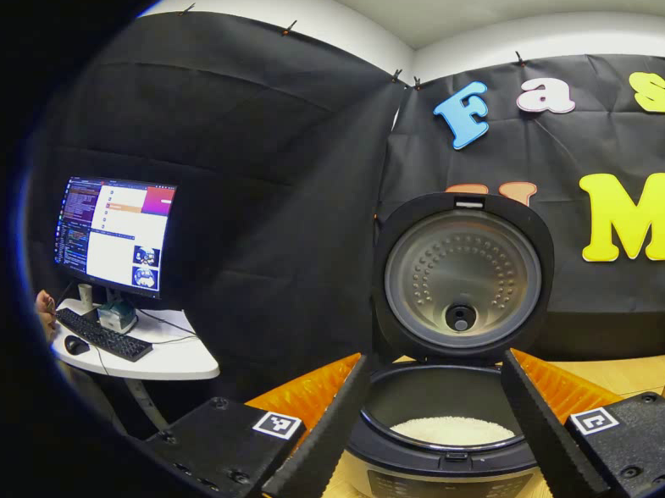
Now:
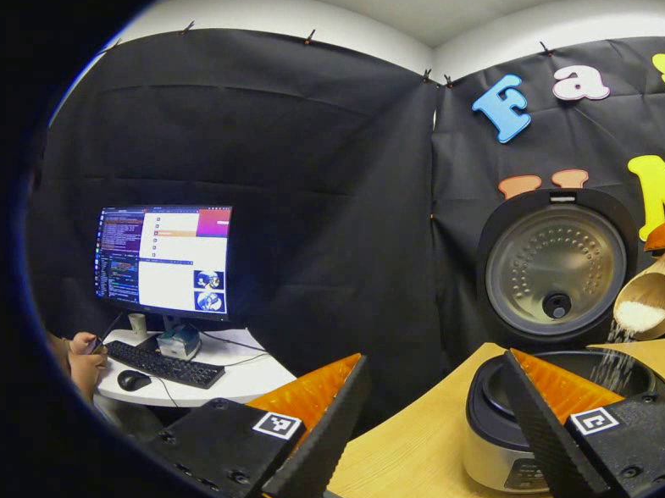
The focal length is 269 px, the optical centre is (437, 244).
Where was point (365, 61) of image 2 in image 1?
[338, 55]
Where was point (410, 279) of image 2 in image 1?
[345, 277]
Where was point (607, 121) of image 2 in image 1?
[566, 136]
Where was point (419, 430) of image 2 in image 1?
hidden
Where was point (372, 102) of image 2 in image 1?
[335, 97]
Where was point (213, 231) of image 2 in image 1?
[156, 209]
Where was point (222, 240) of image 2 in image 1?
[163, 218]
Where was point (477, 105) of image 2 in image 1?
[438, 109]
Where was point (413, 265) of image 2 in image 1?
[350, 264]
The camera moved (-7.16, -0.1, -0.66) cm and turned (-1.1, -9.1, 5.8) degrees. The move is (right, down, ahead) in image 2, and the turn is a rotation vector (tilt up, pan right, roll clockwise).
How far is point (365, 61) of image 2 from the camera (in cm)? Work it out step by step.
In image 1: (338, 55)
Lens distortion: too large to triangulate
Depth by eye ~ 86.1 cm
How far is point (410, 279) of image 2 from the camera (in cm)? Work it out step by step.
In image 1: (345, 277)
Lens distortion: too large to triangulate
Depth by eye ~ 101.5 cm
